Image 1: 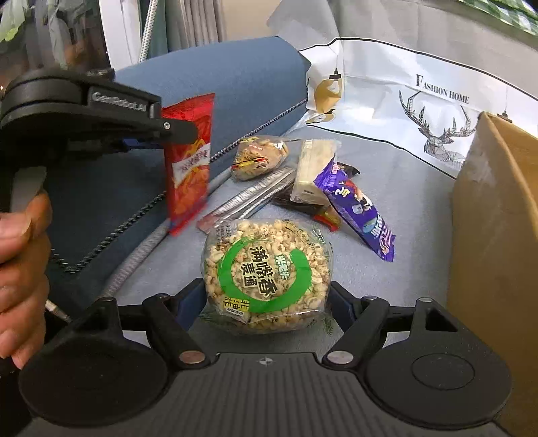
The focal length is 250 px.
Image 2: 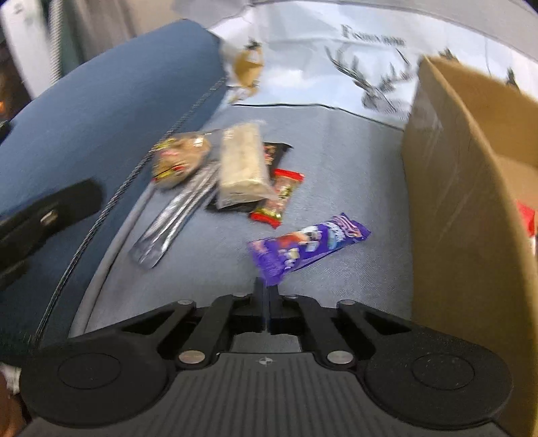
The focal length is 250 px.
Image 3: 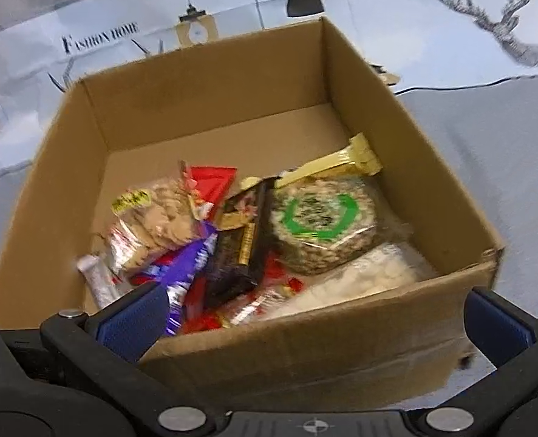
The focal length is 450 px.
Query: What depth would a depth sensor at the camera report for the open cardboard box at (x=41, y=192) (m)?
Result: 0.335 metres
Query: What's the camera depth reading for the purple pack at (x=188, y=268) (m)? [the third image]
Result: 0.318 metres
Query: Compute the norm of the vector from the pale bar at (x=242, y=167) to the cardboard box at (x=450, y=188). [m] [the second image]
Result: 0.170 metres
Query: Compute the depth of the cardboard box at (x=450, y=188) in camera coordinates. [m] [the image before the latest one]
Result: 0.134 metres
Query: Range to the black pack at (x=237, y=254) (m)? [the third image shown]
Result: 0.310 metres
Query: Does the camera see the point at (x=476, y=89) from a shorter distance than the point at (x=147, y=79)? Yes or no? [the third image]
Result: no
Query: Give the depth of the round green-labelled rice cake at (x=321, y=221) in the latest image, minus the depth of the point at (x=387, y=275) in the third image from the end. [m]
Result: 0.120 metres
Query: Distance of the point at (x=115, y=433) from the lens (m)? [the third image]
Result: 0.056 metres
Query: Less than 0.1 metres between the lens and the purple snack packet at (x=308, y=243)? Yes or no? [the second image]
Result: no
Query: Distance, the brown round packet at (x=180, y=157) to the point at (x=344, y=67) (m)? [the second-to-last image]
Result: 0.361 metres
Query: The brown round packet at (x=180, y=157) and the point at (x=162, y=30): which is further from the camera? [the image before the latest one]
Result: the point at (x=162, y=30)
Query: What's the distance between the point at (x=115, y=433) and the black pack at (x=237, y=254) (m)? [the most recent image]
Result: 0.254 metres
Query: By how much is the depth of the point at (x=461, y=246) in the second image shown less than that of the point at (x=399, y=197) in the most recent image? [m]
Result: 0.216 metres
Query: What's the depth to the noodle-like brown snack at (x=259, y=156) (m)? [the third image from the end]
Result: 0.294 metres
